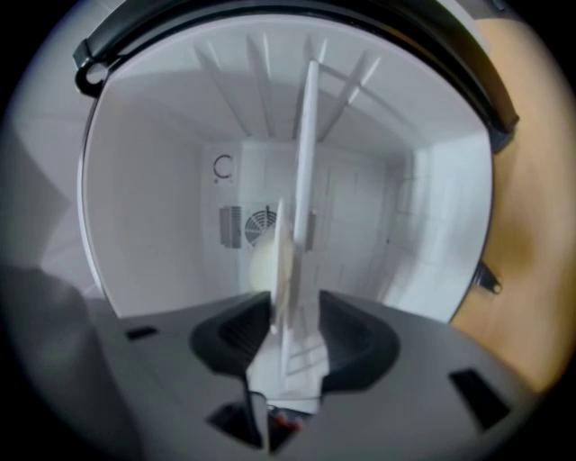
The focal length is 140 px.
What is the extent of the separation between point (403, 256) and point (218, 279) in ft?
1.259

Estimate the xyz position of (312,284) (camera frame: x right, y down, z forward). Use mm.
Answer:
(52, 127, 288)

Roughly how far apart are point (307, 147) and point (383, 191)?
24.1 centimetres

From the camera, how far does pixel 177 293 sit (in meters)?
0.170

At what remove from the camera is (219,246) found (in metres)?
0.266

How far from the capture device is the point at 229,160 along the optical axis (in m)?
0.230

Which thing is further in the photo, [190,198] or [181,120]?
[190,198]

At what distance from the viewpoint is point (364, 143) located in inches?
7.24

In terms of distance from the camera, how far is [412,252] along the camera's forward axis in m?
0.179

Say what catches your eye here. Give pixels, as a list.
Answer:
- pale food [261,257]

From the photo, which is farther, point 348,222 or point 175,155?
point 348,222

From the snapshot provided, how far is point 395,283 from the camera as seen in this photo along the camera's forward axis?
206mm

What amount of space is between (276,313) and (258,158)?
9.62 inches

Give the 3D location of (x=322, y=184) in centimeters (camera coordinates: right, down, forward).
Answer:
(6.2, -8.3, 24.4)

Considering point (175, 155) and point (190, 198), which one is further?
point (190, 198)

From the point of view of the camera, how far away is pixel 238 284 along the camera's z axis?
11.34 inches

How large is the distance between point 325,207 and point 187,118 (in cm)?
26.4

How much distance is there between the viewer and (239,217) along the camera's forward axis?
25.5 cm
